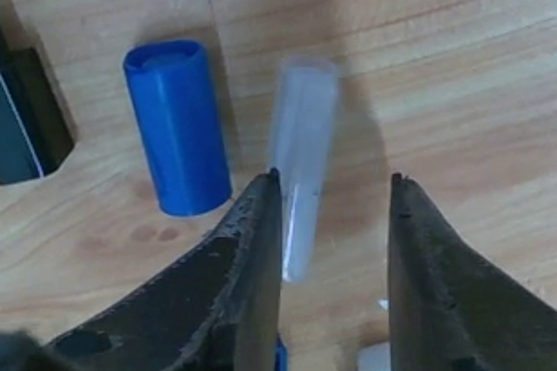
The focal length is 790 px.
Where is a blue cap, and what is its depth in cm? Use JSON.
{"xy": [169, 80], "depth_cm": 13.9}
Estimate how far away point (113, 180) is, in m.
0.16
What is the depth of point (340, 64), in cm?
15.2
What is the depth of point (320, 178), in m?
0.16
